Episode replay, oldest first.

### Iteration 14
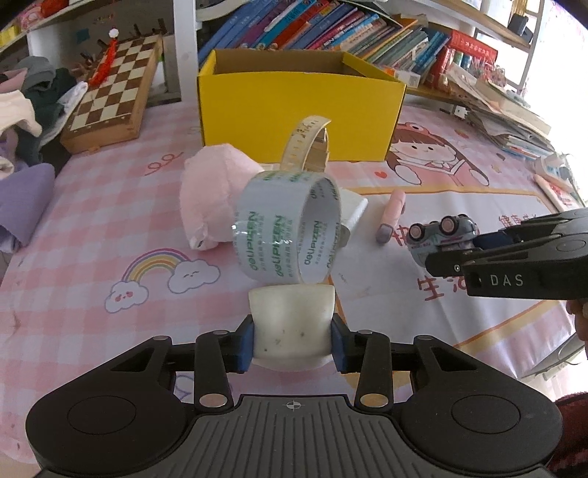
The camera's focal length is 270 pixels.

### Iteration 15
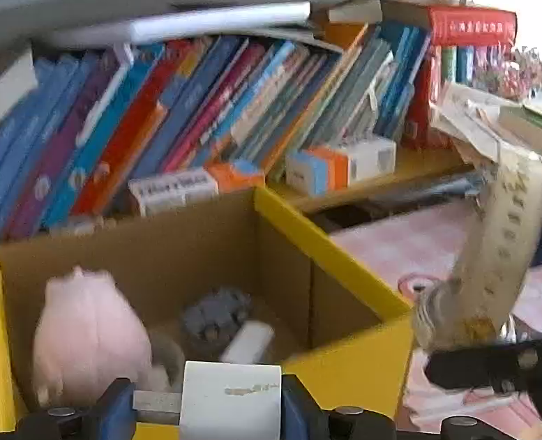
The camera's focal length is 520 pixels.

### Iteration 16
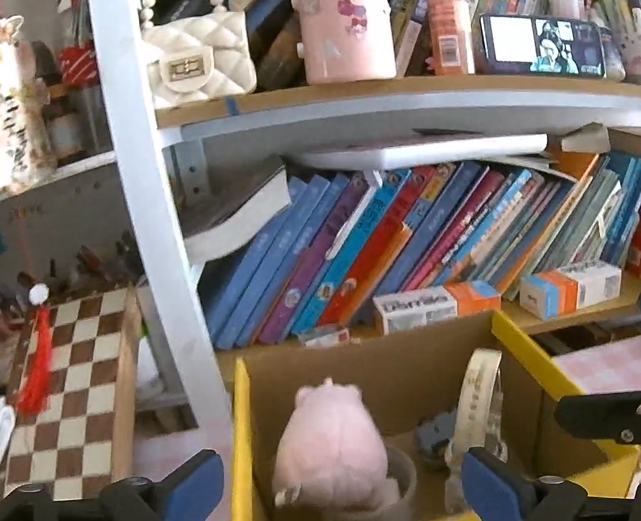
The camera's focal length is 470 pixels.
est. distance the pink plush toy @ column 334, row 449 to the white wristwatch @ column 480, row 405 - 0.100 meters
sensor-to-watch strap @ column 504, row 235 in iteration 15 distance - 0.164 meters
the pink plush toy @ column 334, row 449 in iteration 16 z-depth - 0.286 meters
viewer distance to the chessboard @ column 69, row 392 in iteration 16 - 0.407 meters
